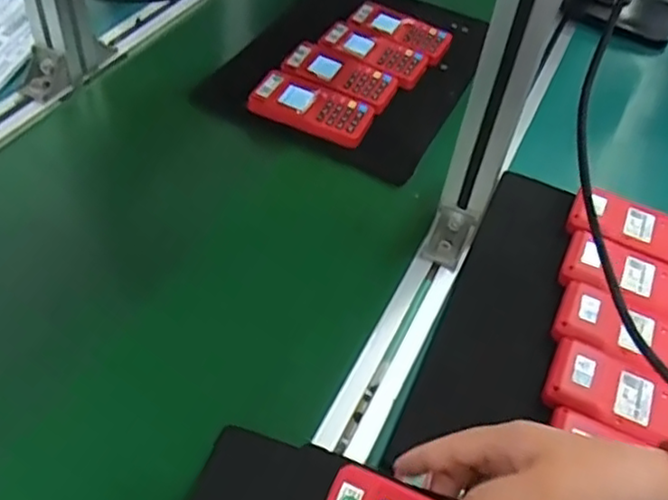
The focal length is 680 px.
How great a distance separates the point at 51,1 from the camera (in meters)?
0.647

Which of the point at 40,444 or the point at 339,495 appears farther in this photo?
the point at 40,444

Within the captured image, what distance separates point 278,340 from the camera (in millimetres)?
791

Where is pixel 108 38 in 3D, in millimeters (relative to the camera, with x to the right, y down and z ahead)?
(-263, -247, 796)

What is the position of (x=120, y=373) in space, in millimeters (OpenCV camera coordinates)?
(-244, 141, 786)

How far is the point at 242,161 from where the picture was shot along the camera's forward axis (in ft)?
2.401

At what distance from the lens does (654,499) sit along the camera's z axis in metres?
0.324

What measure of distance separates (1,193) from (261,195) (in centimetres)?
29.2

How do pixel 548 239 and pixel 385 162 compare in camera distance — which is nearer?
pixel 548 239

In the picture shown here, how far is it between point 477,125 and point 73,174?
46.5 centimetres

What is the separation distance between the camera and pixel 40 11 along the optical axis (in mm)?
658

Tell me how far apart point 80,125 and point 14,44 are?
10.7 cm

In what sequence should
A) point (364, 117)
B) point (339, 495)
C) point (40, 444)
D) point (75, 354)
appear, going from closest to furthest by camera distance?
point (339, 495), point (40, 444), point (364, 117), point (75, 354)

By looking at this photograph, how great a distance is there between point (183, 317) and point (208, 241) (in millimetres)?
97

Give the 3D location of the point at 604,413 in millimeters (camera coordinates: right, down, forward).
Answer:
(193, 117, 477)

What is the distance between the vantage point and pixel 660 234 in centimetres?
59.6

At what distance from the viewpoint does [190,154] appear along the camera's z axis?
0.745 meters

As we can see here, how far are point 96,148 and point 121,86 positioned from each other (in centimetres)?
7.8

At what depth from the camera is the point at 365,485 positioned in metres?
0.375

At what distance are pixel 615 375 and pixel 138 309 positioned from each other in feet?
1.729

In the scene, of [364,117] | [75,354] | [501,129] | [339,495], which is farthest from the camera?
[501,129]

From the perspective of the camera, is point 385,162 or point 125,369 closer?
point 385,162

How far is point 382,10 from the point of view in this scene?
0.838 metres
